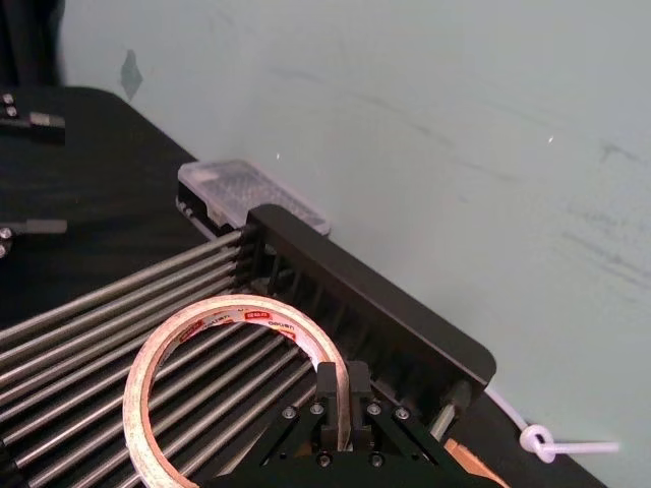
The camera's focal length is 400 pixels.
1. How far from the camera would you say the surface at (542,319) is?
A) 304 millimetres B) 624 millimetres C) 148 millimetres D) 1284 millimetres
A)
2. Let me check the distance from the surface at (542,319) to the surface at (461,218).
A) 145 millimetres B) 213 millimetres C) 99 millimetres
C)
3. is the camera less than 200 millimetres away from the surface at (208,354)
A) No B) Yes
A)
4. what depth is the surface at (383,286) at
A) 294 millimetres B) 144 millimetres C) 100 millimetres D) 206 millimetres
A)
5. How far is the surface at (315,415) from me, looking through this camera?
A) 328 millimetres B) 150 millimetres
B)
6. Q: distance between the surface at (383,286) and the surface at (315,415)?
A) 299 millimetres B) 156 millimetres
B)
